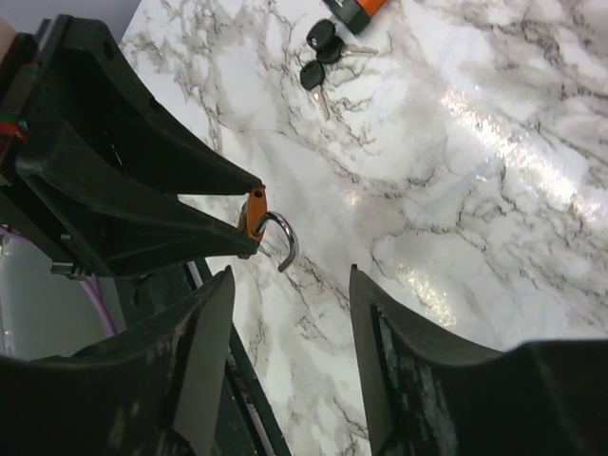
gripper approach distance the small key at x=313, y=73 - 0.211 meters
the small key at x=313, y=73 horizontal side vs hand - right
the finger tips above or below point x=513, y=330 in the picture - above
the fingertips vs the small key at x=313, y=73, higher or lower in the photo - lower
